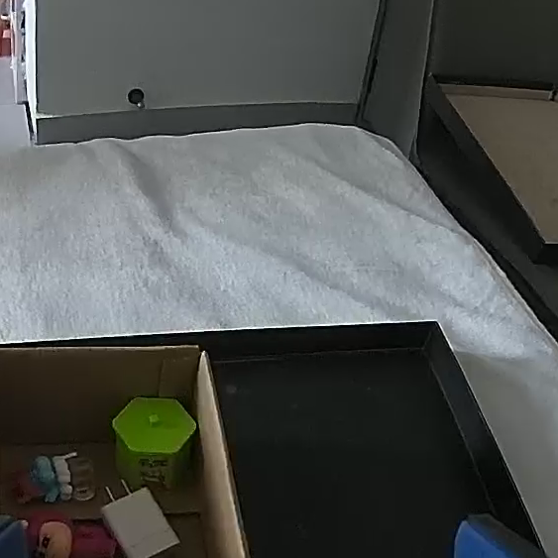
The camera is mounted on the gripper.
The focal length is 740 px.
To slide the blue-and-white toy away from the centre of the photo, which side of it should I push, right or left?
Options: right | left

right

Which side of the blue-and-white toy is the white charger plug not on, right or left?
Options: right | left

left

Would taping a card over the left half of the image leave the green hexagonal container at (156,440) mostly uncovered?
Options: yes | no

no

